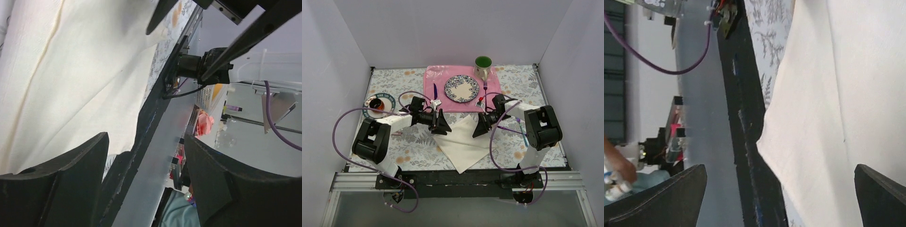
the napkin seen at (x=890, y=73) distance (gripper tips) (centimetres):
10
